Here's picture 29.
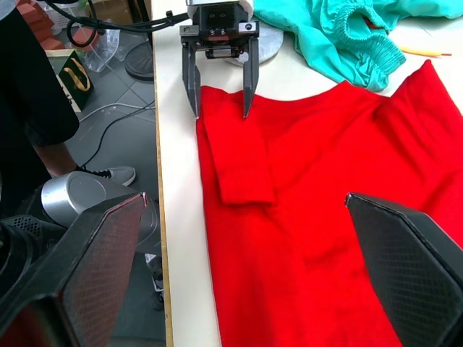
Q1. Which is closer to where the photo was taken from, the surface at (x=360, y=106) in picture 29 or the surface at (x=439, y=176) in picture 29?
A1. the surface at (x=439, y=176) in picture 29

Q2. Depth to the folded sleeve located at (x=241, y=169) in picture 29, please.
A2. 11 in

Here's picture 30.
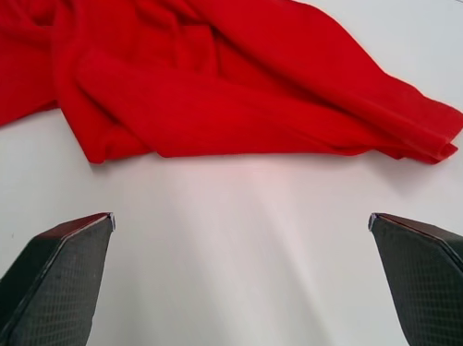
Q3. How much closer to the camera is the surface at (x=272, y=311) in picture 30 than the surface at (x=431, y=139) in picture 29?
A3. 5 in

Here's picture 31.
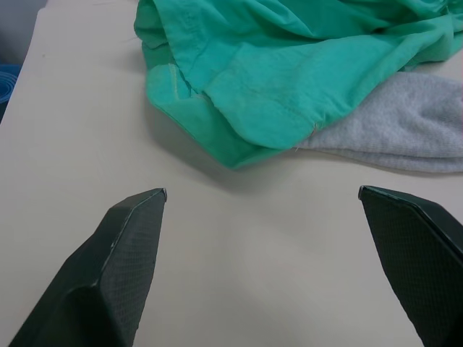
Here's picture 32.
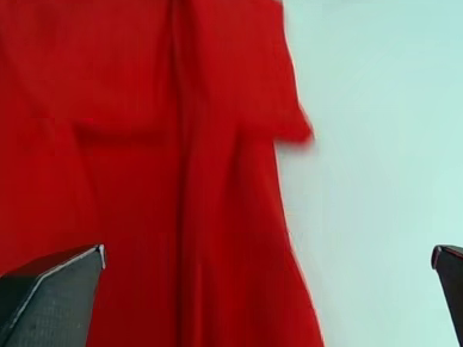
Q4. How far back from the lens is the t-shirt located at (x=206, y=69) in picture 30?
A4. 9 in

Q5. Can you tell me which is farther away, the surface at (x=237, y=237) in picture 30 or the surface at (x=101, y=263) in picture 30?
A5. the surface at (x=237, y=237) in picture 30

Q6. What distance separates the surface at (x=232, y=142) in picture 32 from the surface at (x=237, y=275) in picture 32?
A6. 3 in

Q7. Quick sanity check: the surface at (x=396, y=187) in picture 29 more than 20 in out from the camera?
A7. nope

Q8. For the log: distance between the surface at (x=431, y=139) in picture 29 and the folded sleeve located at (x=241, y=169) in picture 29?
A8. 8 in

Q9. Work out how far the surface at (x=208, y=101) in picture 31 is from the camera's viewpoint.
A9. 8 in

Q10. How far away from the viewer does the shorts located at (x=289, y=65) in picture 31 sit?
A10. 9 in

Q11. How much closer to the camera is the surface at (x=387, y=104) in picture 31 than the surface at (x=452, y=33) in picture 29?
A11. 8 in

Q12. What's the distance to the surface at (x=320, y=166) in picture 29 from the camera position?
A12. 11 in

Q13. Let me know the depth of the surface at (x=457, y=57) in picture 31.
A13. 9 in

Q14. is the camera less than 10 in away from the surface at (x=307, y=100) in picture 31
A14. yep

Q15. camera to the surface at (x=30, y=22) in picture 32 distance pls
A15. 11 in

